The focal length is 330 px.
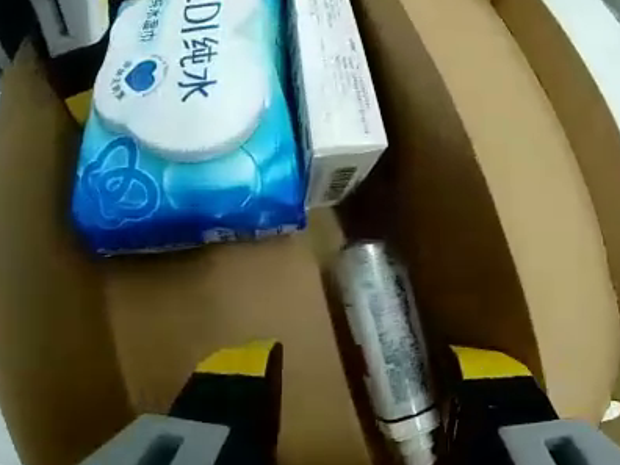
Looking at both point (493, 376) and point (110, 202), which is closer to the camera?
point (493, 376)

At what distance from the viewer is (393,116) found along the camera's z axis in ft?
0.40

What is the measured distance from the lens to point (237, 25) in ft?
0.40

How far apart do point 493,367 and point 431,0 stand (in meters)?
0.15

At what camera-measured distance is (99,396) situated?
4.30 inches

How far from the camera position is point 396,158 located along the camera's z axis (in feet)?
0.42

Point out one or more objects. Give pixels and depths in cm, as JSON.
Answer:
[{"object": "silver bottle", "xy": [382, 342], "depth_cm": 13.0}]

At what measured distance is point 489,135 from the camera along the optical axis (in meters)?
0.10

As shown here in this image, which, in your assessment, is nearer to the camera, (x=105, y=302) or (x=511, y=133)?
(x=511, y=133)

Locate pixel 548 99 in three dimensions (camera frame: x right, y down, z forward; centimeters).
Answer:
(16.4, -8.9, 17.1)

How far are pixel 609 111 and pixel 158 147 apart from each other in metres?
0.25

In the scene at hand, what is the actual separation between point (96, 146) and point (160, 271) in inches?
2.71

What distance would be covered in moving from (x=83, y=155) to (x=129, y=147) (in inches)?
0.87

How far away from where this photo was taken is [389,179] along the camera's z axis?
136 millimetres

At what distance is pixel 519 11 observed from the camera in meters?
0.17

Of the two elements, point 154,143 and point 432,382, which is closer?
point 154,143

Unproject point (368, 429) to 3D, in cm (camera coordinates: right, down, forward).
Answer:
(2.7, 10.3, 14.7)

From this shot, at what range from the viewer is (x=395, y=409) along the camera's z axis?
12.2 cm
